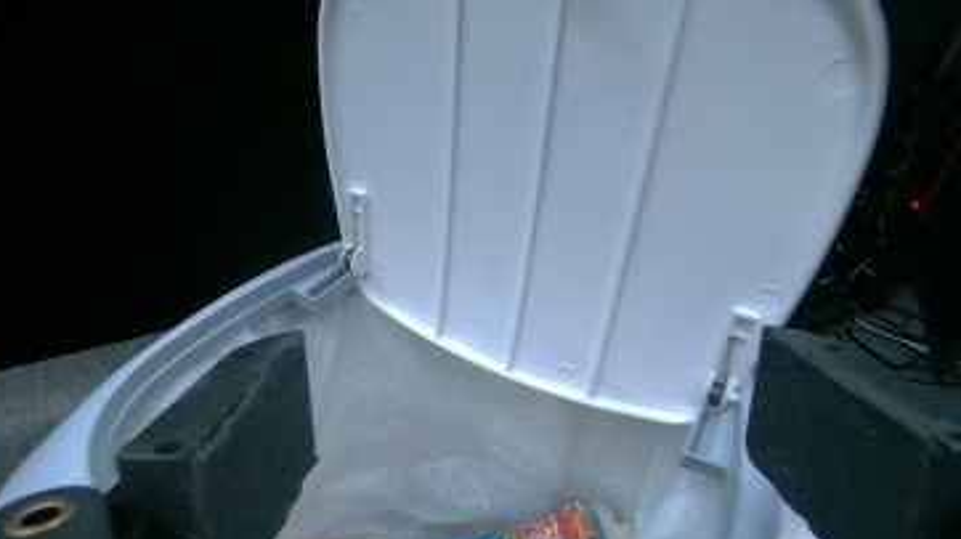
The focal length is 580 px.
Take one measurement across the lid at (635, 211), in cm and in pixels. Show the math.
Actual size: about 16.9 cm
Edges: (341, 211), (845, 211)
Size in the image = 845 - 341 = 504 px
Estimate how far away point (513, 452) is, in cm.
28.4
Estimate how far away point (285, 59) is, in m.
1.365
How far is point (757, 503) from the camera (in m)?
0.146
